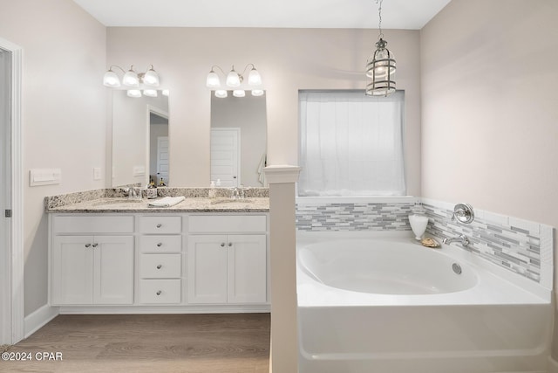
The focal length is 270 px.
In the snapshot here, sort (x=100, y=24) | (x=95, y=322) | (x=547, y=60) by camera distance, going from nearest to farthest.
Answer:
1. (x=547, y=60)
2. (x=95, y=322)
3. (x=100, y=24)

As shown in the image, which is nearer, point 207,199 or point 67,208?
point 67,208

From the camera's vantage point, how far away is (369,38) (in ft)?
8.68

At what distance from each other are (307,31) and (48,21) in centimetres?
212

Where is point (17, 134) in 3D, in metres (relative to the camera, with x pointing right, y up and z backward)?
(-1.74, 0.35, -1.81)

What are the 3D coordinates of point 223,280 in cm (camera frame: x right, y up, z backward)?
(-44, -74, -214)

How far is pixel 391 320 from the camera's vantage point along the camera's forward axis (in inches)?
53.7

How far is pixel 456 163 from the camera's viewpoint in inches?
85.9

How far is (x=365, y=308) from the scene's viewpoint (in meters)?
1.36

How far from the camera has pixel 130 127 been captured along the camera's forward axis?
108 inches

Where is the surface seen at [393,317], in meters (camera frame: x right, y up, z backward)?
(0.58, -0.66, -1.36)

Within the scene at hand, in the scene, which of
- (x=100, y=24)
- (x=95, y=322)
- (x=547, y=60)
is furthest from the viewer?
(x=100, y=24)

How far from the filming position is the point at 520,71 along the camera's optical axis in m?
1.61

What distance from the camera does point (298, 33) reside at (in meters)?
2.66

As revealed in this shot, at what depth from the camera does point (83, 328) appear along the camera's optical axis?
2.01 m

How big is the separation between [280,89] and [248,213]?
4.26ft

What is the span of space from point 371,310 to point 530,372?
2.94 feet

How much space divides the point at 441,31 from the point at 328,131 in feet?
4.13

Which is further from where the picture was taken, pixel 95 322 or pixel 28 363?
pixel 95 322

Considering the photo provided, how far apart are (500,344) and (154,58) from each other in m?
3.38

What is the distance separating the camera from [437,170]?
8.02ft

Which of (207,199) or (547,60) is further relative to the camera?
(207,199)

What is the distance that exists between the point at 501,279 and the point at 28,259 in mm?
3198
